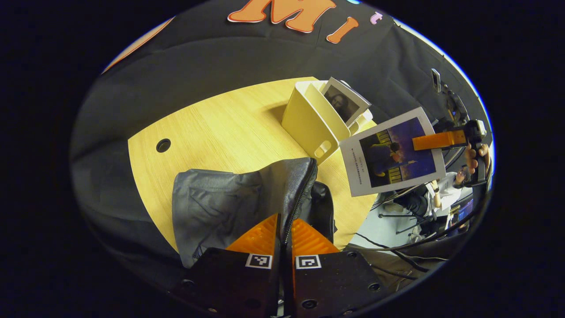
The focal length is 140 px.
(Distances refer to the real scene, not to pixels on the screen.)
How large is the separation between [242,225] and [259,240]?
22.0 centimetres

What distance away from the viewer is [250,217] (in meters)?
0.29

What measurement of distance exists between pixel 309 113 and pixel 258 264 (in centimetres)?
38.4

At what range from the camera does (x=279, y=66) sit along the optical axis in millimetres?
524

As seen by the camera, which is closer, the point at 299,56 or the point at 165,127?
the point at 165,127

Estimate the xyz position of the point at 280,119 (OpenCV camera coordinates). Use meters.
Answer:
(-0.006, -0.181, 0.511)

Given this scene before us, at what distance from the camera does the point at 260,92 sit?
1.857 feet

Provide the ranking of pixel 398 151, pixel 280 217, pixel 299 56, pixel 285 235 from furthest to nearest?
pixel 299 56 > pixel 398 151 > pixel 280 217 > pixel 285 235

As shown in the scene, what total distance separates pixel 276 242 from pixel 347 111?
0.45 m

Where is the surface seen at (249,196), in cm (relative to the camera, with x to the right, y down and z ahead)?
(-7.5, 9.1, 31.5)

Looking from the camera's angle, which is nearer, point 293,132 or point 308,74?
point 293,132

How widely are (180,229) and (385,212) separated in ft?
6.59

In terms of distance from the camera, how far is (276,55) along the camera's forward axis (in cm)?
43.2

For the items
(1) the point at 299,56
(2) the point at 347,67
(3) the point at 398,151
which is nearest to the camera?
(3) the point at 398,151

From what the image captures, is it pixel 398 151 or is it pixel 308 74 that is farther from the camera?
pixel 308 74

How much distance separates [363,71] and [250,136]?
0.86m

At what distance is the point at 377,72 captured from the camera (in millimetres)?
585

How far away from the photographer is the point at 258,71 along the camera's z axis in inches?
19.20

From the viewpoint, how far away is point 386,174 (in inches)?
9.00

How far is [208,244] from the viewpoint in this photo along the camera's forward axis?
0.23 metres

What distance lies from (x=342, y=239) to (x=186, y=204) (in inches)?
17.66

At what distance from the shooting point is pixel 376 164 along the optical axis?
0.25 m

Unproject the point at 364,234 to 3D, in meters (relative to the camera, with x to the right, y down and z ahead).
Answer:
(0.909, 0.905, 1.164)
